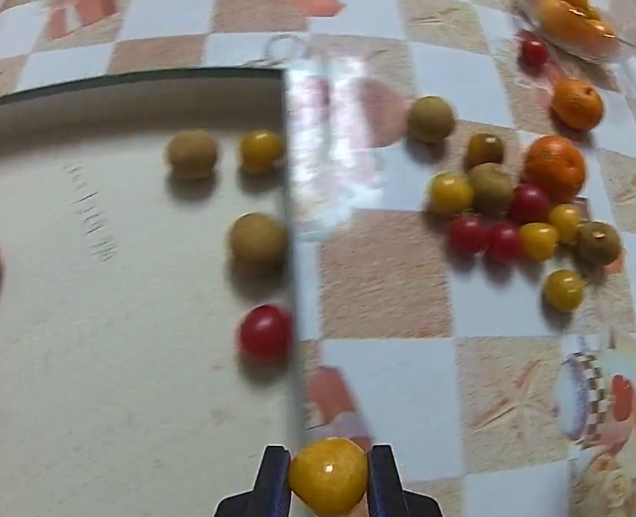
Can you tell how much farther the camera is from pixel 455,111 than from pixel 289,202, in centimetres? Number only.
4.1

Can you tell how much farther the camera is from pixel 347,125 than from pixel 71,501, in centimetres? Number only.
9.0

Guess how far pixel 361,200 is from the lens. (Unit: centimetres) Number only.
22.8

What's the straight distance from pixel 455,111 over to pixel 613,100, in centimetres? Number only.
15.9

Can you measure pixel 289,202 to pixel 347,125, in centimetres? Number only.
6.2

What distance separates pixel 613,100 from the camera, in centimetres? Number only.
29.1

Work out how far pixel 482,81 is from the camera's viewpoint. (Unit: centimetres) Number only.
27.2

